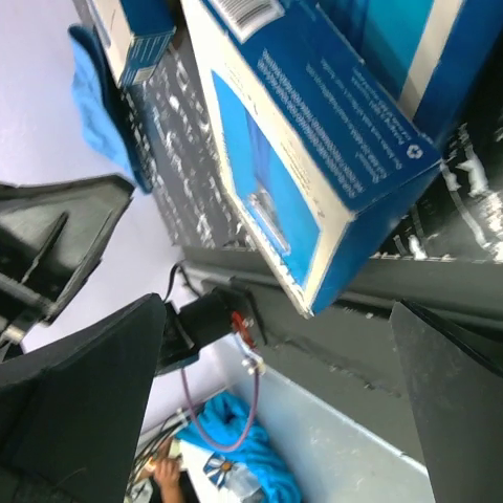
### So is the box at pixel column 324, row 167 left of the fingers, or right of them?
right

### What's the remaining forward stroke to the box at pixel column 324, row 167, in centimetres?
approximately 1.9 cm

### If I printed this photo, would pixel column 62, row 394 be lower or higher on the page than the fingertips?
lower

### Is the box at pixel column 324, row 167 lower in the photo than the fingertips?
no

